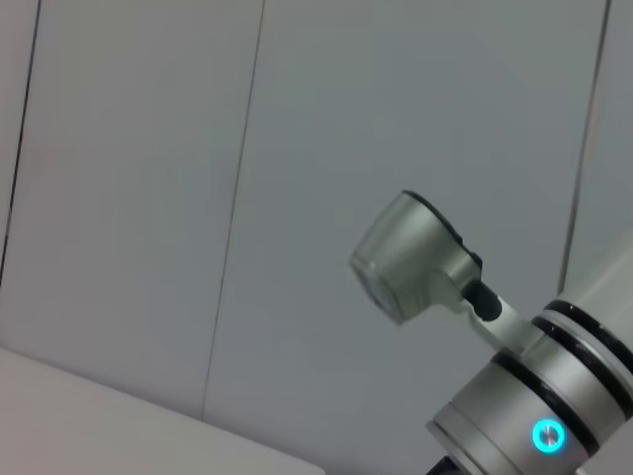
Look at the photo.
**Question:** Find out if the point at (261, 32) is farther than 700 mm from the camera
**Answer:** Yep

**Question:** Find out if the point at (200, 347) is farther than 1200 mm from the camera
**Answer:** Nope

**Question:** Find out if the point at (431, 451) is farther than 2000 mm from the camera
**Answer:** Nope

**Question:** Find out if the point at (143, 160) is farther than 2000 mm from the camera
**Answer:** Nope

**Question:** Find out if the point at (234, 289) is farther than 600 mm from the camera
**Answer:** Yep

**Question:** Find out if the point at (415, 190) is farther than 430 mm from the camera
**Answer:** Yep

